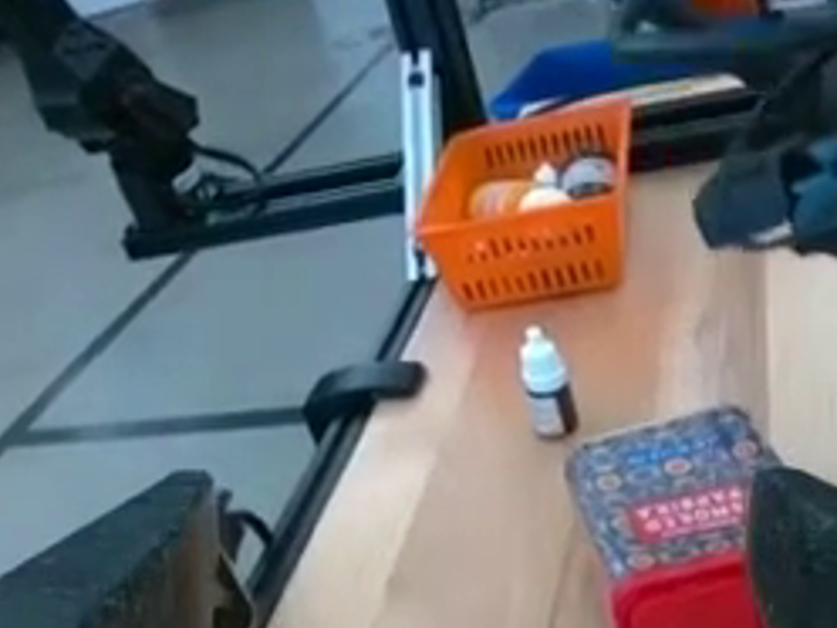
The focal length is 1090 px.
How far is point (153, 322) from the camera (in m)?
2.918
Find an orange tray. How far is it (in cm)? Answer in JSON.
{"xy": [538, 254], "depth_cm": 56.7}
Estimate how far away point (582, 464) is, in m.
0.377
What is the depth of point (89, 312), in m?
3.143
